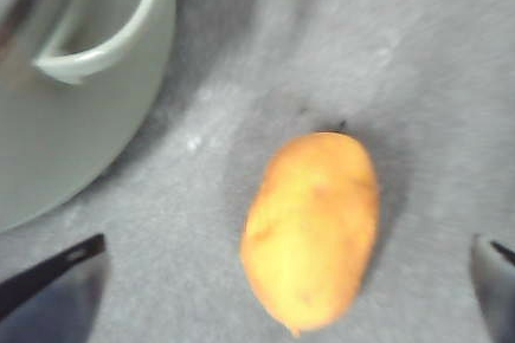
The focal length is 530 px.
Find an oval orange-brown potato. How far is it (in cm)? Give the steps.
Position in the image: (309, 235)
Opposite edges: (278, 319), (344, 134)
Size in the image = sqrt((344 - 278)^2 + (319 - 134)^2) = 196 px
Actual size: about 9.2 cm
Distance from the camera = focal length * actual size / size in the image = 530 * 9.2 / 196 = 24.9 cm
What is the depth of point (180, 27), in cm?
32.7
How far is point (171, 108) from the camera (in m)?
0.317
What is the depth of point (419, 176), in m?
0.290
